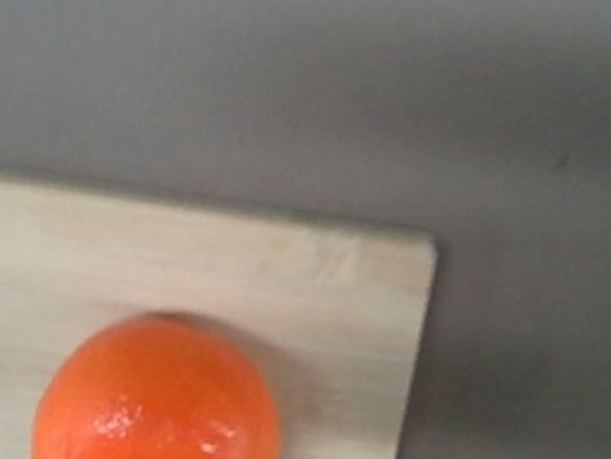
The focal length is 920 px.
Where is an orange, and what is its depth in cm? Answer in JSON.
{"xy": [155, 429], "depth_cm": 26.2}
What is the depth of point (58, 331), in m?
0.31
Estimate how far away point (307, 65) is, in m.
0.29
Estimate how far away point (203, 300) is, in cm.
30.4
